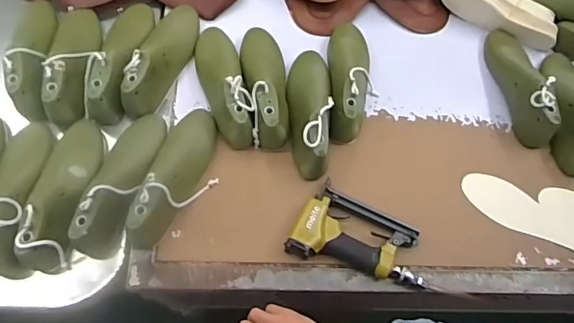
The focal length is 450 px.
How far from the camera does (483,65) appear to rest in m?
0.924

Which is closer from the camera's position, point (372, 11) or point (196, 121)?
point (196, 121)

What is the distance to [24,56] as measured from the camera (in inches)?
30.51

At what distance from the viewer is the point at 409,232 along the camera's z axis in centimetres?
75.0

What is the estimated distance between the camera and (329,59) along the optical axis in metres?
0.885

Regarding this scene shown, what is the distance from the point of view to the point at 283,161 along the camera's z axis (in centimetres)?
82.5

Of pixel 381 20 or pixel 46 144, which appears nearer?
pixel 46 144

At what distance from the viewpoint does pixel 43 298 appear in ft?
2.461

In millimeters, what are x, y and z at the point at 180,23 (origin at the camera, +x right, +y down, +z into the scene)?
(-205, -264, 857)

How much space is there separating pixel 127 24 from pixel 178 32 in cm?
11.5

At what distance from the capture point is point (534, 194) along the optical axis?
808 millimetres

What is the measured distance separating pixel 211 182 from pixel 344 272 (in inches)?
10.74

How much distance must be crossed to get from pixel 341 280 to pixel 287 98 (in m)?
0.337

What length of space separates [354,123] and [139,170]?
1.235 feet

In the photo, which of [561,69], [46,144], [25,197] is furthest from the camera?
[561,69]

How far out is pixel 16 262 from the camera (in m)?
0.685

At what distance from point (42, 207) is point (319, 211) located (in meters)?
0.428

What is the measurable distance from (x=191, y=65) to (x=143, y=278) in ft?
1.329

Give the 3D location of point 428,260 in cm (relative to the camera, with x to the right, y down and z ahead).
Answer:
(24.1, 16.9, 77.5)

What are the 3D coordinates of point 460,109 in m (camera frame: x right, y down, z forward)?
(0.340, -0.103, 0.882)

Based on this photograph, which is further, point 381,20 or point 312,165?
point 381,20

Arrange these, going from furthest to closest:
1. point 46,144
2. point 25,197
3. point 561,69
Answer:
1. point 561,69
2. point 46,144
3. point 25,197

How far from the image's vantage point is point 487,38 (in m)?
0.942
